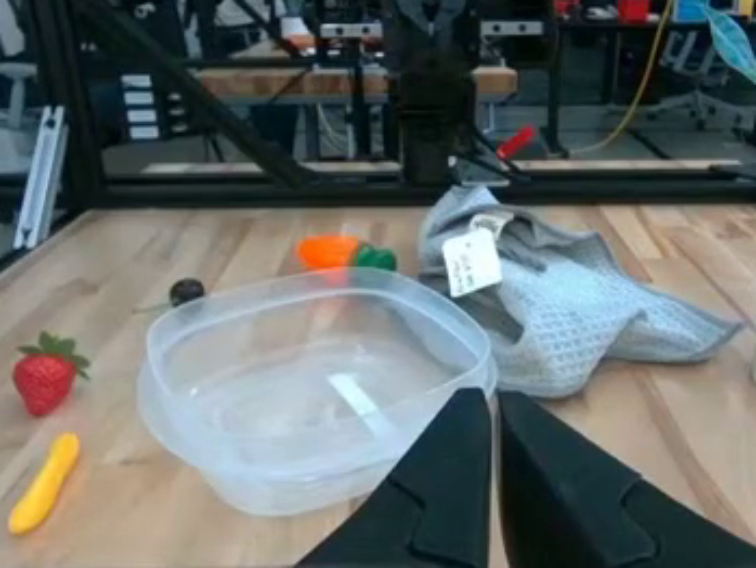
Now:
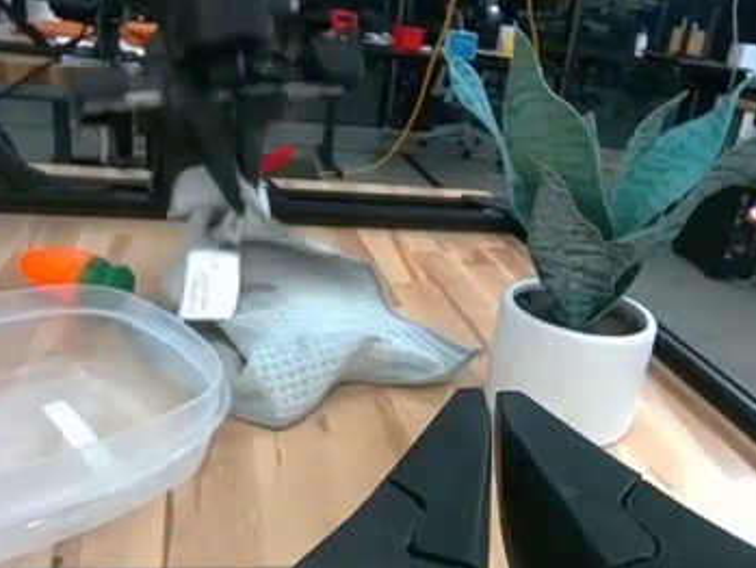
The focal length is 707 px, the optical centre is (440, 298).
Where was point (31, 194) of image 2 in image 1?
[302, 189]
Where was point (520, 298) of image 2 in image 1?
out of view
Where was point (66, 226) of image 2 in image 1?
[330, 217]
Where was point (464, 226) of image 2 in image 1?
[714, 198]
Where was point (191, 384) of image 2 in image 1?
[459, 360]
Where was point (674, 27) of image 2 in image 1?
out of view
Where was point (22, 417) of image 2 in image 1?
[314, 386]
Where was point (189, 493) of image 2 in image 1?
hidden
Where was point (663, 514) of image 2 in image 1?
on the gripper
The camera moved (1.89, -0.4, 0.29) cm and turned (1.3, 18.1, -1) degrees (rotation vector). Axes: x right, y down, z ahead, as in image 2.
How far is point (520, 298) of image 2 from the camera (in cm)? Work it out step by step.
In image 1: out of view, so can't triangulate
Estimated depth ≈ 46.2 cm
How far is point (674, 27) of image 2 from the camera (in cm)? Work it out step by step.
In image 1: out of view, so can't triangulate
Estimated depth ≈ 431.2 cm
